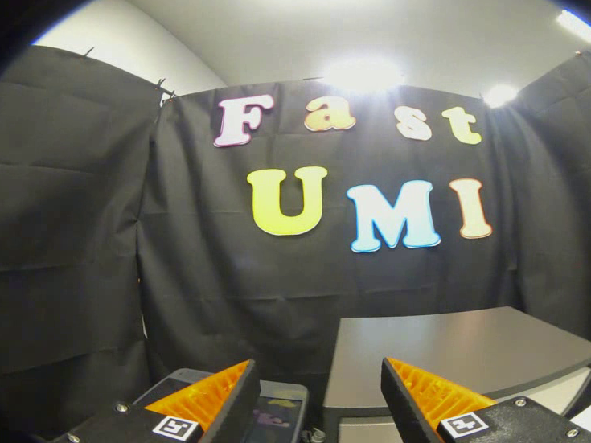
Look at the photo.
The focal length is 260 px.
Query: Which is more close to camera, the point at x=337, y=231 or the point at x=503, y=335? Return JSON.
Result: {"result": "point at x=503, y=335"}
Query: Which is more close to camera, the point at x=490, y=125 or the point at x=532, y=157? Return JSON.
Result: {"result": "point at x=532, y=157"}
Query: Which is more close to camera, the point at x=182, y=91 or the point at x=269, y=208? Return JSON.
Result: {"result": "point at x=269, y=208"}
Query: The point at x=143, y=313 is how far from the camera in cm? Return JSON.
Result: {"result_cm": 89.4}
